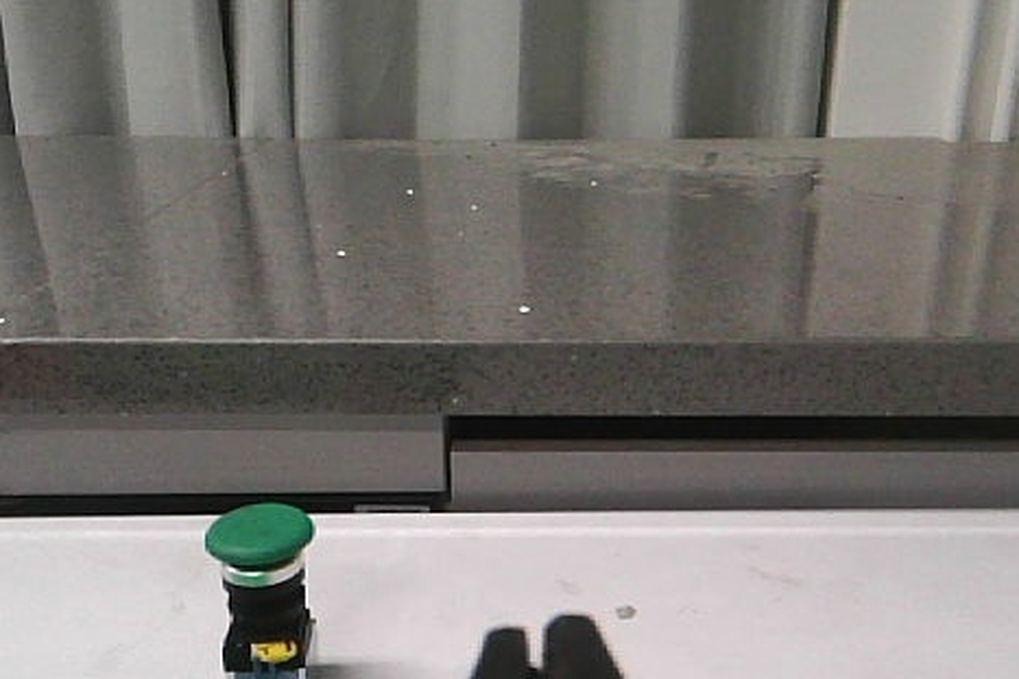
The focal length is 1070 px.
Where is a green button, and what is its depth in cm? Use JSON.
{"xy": [262, 533], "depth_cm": 39.5}
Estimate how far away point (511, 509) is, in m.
0.580
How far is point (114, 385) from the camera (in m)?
0.529
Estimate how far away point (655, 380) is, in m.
0.532
